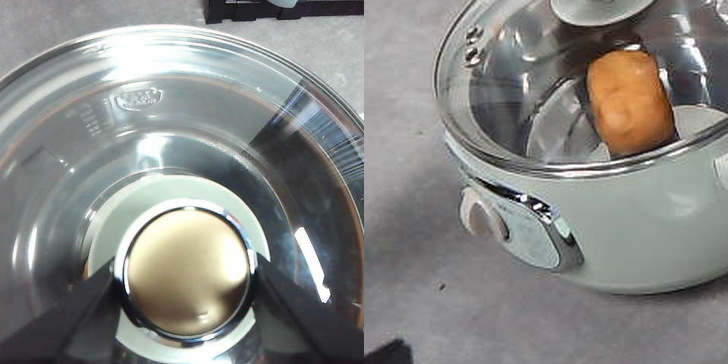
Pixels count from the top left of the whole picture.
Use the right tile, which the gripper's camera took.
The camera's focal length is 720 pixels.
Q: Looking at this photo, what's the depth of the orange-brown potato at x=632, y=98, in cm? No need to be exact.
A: About 46 cm from the camera.
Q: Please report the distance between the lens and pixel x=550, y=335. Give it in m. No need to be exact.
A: Roughly 0.48 m from the viewpoint.
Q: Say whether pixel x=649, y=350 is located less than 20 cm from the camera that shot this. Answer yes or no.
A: No
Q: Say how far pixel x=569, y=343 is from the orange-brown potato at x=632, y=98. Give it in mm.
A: Roughly 164 mm.
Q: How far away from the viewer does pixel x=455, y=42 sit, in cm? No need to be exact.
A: Roughly 49 cm from the viewpoint.
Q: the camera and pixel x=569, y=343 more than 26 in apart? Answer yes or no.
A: No
